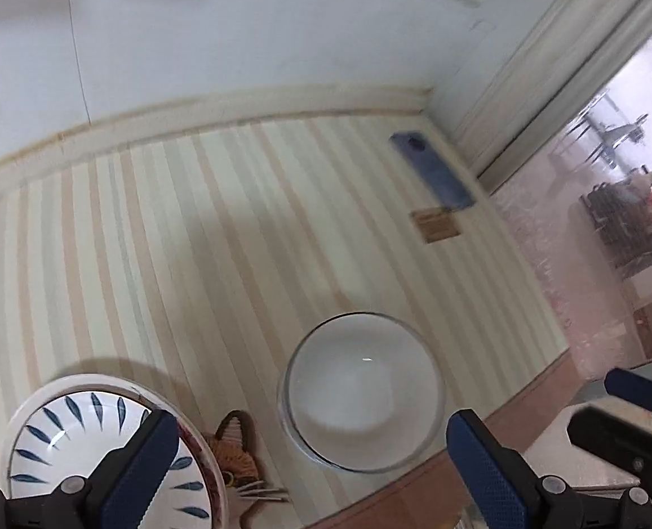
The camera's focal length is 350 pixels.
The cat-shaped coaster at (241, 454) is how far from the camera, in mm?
approx. 260 mm
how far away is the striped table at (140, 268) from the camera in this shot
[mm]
approx. 309 mm
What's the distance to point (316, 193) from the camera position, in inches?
approx. 16.4 in
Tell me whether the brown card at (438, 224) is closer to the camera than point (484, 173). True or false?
true
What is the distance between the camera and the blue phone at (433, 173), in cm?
approx. 50.4 cm
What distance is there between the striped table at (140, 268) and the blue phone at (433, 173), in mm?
approx. 425 mm
